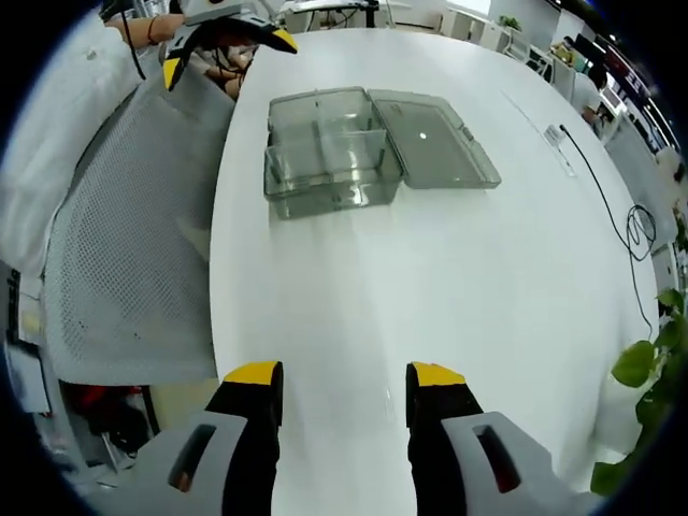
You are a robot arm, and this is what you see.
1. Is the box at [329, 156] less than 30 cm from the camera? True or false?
True
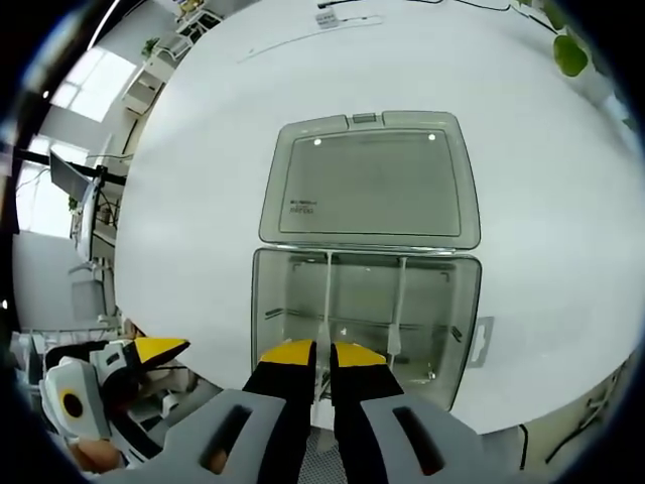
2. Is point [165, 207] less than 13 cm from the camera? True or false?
False
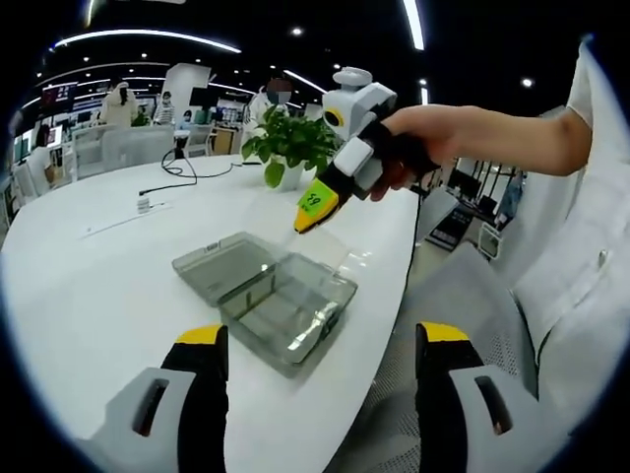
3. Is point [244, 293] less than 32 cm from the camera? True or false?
True
